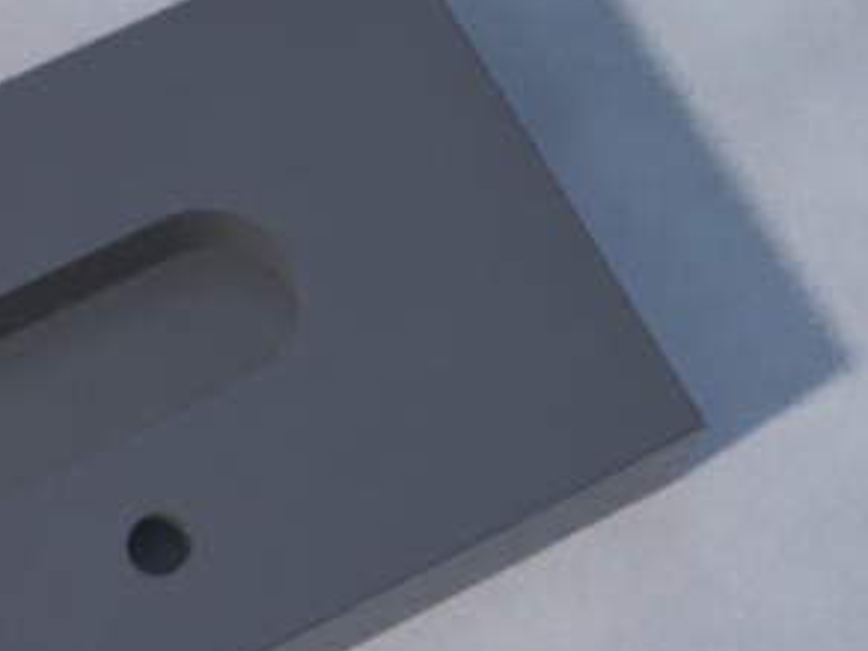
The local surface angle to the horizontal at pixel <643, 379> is 0 deg.
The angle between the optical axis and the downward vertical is 22 deg.
